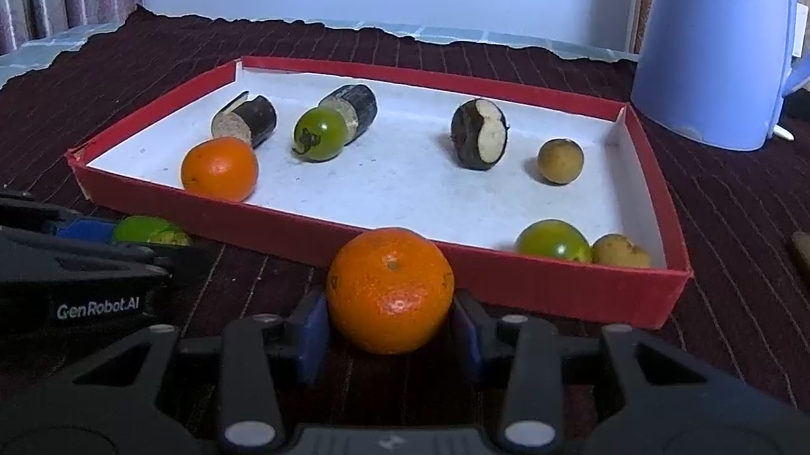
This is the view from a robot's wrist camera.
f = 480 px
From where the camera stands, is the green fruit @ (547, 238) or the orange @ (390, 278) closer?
The orange.
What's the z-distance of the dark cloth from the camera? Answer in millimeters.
177 mm.
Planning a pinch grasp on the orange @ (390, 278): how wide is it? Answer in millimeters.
36 mm.
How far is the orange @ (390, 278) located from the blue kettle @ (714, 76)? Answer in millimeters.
357 mm.
